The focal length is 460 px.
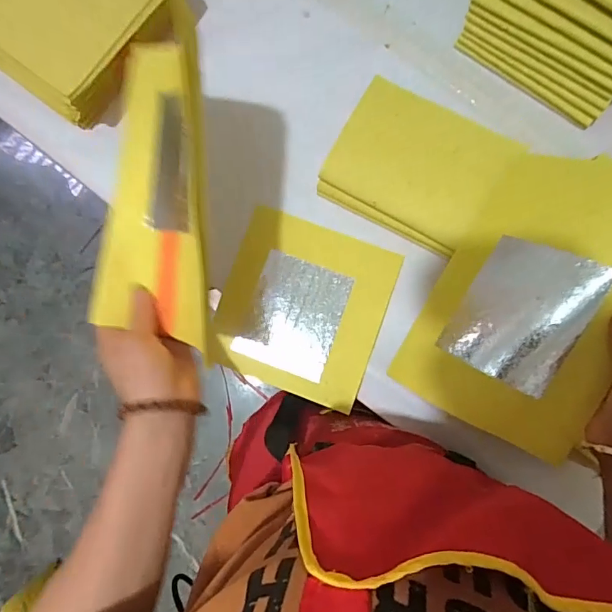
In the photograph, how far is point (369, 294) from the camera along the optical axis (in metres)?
0.451

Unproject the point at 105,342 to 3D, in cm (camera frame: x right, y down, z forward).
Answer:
(-15.5, 2.8, 35.9)

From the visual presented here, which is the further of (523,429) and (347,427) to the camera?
(347,427)

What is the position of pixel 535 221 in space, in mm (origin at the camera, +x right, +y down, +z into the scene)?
(188, -69, 382)

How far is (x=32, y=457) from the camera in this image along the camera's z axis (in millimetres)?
1368

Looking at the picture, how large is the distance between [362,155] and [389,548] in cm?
33.0

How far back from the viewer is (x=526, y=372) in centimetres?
34.5

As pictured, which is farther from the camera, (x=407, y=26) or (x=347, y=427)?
(x=407, y=26)

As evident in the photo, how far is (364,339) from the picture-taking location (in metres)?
0.449

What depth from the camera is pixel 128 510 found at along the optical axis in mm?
308

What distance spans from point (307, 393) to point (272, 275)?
11.9 centimetres

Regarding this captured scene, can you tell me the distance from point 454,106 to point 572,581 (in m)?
0.424

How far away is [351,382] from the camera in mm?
441

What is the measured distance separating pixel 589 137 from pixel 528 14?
143 millimetres

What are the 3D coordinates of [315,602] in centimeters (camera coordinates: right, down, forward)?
(0.4, 10.9, 17.1)

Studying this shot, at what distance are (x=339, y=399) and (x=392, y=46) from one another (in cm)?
36.8

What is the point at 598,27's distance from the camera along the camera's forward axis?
0.387 meters

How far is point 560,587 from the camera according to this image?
0.649 ft

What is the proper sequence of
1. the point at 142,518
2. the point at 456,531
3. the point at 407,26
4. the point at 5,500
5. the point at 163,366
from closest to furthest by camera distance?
the point at 456,531 → the point at 142,518 → the point at 163,366 → the point at 407,26 → the point at 5,500

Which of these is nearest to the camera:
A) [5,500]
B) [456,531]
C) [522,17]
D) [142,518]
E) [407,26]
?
[456,531]

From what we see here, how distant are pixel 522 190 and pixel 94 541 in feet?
1.362

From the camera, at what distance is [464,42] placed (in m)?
0.465
